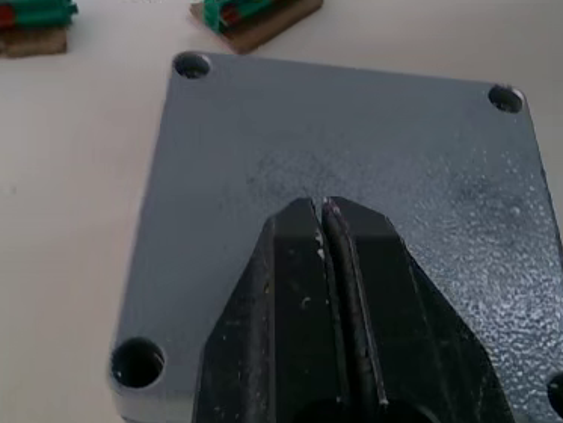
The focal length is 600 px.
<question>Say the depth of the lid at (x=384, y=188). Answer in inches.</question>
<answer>About 4.6 inches</answer>
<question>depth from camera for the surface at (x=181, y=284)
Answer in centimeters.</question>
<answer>About 10.0 centimeters</answer>
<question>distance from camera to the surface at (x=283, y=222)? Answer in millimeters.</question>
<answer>About 92 millimeters</answer>
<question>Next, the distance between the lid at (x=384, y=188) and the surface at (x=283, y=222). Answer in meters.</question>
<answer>About 0.032 meters</answer>
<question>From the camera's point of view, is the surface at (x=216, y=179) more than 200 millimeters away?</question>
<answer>No</answer>
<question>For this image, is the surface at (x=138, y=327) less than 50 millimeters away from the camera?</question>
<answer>No</answer>
